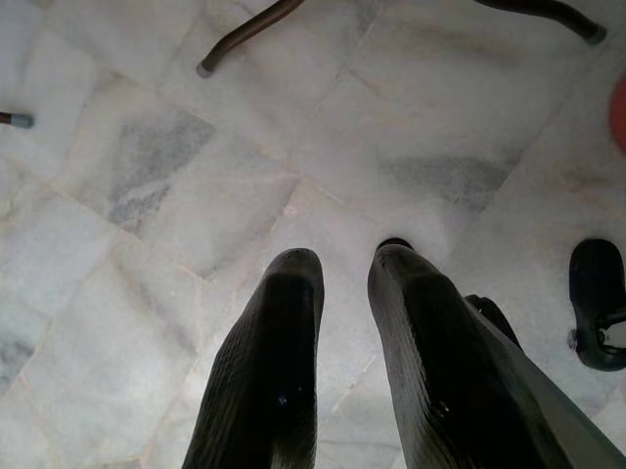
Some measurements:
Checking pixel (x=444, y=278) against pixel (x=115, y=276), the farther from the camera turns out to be pixel (x=115, y=276).
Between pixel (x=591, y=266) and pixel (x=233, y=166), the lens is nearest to pixel (x=591, y=266).
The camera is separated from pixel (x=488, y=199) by sixty-two centimetres.
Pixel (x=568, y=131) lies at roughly sixty centimetres from the camera.
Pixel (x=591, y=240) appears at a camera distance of sixty centimetres.
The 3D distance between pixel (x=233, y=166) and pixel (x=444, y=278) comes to sixty-five centimetres.
